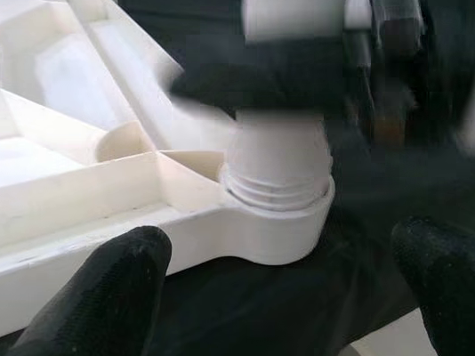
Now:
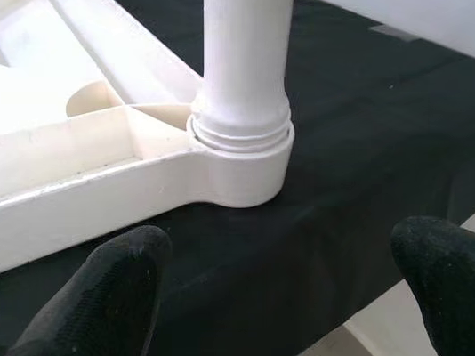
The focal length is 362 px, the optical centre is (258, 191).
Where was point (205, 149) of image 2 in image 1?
[238, 204]
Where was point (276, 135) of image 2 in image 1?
[313, 193]
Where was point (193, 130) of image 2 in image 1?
[226, 182]
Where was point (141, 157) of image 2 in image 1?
[171, 204]
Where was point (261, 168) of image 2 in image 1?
[297, 227]
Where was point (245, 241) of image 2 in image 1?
[274, 302]
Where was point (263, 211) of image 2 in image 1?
[294, 268]
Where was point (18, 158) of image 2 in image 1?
[45, 205]
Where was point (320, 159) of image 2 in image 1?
[355, 211]
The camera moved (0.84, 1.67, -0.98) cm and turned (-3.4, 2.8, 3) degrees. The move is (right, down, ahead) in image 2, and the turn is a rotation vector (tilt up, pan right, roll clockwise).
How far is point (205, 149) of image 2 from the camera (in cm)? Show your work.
In image 1: (238, 204)
Lens distortion: small
With the camera's turn undone = (238, 204) rotated by (3.4, -2.8, -3) degrees = (220, 184)
Disparity in y = 184 − 149 = 35 px
Pixels from centre = 184 − 191 = -7 px
Depth = (focal length × move down − pixels from centre × move ahead) ÷ disparity = (362 × 1.67 − (-7) × (-0.98)) ÷ 35 = (604.54 − 6.86) ÷ 35 = 597.68 ÷ 35 = 17.1 cm
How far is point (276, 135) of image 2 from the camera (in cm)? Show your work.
In image 1: (313, 193)
Lens distortion: small
With the camera's turn undone = (313, 193) rotated by (3.4, -2.8, -3) degrees = (295, 169)
Disparity in y = 169 − 135 = 34 px
Pixels from centre = 169 − 191 = -22 px
Depth = (focal length × move down − pixels from centre × move ahead) ÷ disparity = (362 × 1.67 − (-22) × (-0.98)) ÷ 34 = (604.54 − 21.56) ÷ 34 = 582.98 ÷ 34 = 17.1 cm
